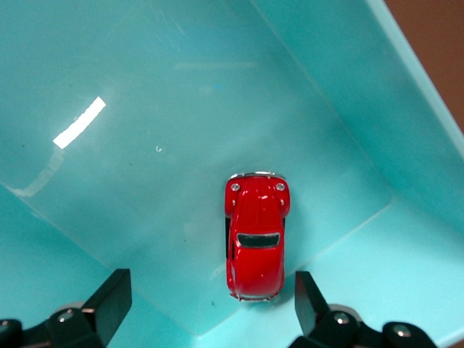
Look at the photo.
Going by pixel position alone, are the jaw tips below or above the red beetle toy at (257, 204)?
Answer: below
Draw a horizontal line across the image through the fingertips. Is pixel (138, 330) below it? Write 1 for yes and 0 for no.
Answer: 1
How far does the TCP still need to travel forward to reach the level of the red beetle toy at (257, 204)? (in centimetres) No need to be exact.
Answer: 3 centimetres
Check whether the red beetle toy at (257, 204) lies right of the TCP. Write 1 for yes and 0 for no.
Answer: 1
